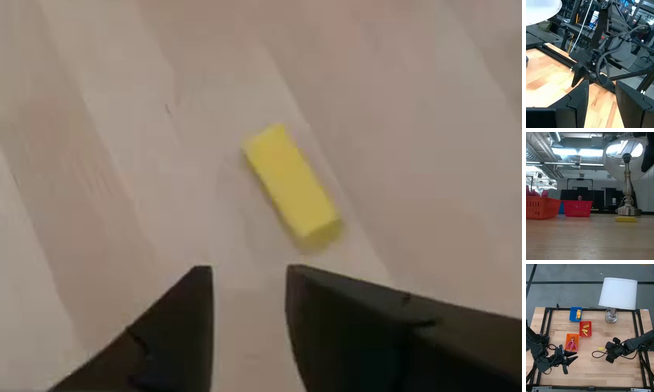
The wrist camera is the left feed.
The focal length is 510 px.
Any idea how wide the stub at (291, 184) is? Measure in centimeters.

Approx. 2.4 cm.

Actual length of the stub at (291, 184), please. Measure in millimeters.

Approx. 61 mm.

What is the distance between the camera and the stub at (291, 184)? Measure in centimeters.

Approx. 23.4 cm.

